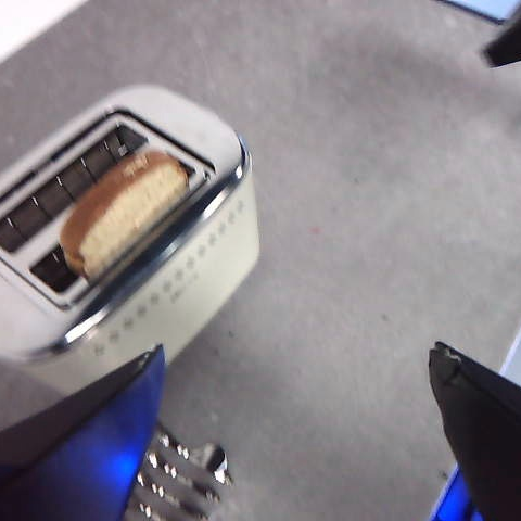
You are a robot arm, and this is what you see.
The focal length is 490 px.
how far in front of the tool tip is the bread, along the approach
A. 37.6 cm B. 68.5 cm C. 20.7 cm D. 124.7 cm
C
Estimate the left/right move needed to align the gripper with the bread.
A. 11.8 cm to the left B. 11.8 cm to the right
A
How far away does the toaster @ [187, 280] sit from the point where this was shot?
A. 76.2 cm B. 41.4 cm
B
